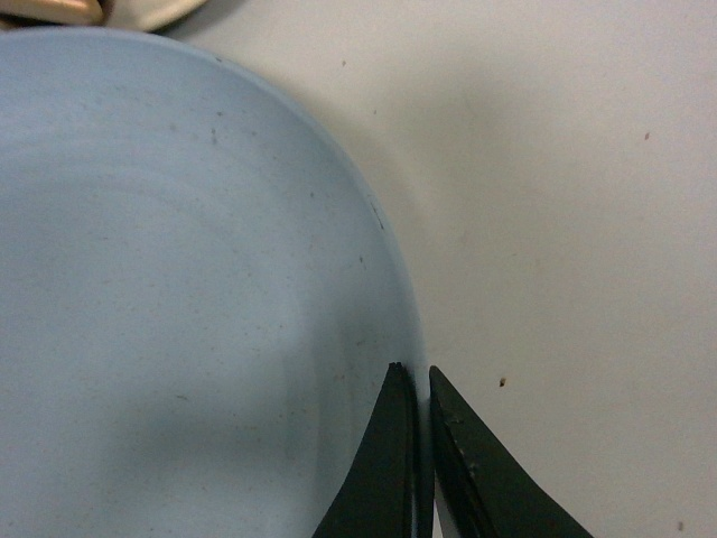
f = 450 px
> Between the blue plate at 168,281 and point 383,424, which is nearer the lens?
Point 383,424 is closer to the camera.
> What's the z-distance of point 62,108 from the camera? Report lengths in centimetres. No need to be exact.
Roughly 14 cm.
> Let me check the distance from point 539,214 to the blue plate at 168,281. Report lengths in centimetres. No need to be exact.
They're about 12 cm apart.
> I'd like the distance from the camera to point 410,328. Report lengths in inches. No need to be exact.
Around 4 in.
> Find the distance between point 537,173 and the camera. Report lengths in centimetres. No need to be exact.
I'd estimate 15 cm.
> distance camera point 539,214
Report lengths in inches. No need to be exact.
6 in.
